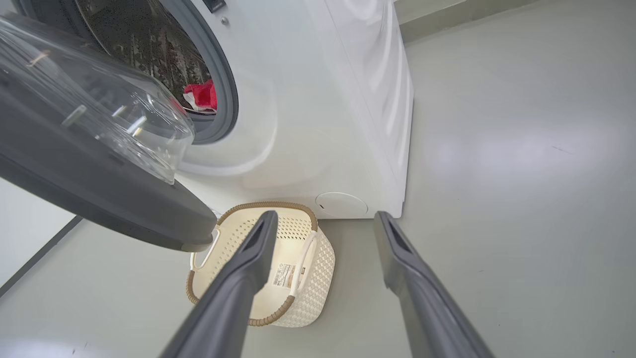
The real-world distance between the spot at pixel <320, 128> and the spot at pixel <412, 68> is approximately 0.63m.
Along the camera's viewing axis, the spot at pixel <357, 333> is 0.42m out.
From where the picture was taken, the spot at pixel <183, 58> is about 0.60m away.
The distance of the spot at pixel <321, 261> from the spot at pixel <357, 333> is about 0.14m.
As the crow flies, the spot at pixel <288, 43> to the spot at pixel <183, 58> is 0.49m.
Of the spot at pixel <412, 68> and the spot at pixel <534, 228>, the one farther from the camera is the spot at pixel <412, 68>.
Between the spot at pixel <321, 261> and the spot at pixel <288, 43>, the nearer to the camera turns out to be the spot at pixel <288, 43>.
